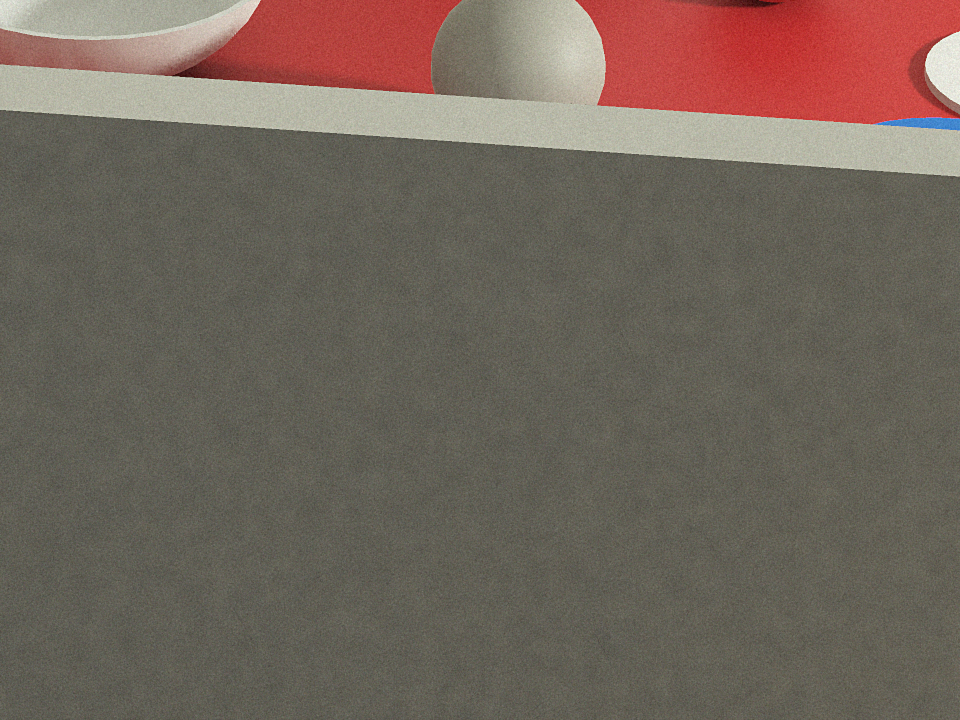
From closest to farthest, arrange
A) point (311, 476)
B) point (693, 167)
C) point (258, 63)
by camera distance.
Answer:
point (693, 167)
point (311, 476)
point (258, 63)

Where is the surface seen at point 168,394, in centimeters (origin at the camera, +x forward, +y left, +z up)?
(64.9, 6.8, -0.7)

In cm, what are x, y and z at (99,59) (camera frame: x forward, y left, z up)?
(113.9, 14.5, 11.5)

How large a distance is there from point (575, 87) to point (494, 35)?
36 mm

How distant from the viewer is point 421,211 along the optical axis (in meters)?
0.620

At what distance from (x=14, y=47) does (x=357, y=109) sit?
0.547 metres

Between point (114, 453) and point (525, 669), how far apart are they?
106 millimetres

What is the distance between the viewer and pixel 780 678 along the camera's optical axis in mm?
678

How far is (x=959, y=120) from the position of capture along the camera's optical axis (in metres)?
1.135

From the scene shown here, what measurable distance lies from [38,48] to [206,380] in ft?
1.696

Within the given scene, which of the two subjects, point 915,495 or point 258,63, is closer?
point 915,495

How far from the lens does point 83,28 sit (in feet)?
3.999

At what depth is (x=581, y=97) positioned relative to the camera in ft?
3.672

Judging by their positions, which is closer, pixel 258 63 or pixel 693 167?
pixel 693 167

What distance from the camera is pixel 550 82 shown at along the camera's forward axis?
43.65 inches

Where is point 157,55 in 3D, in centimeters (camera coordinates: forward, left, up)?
(114.6, 12.4, 11.7)

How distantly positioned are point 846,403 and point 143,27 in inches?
25.21

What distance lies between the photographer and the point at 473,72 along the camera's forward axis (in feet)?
3.643

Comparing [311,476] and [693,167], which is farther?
[311,476]

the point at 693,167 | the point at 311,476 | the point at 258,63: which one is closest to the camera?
the point at 693,167

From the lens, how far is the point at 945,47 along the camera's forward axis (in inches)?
48.51

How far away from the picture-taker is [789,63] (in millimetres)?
1224

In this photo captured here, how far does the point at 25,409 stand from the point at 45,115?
0.074 meters
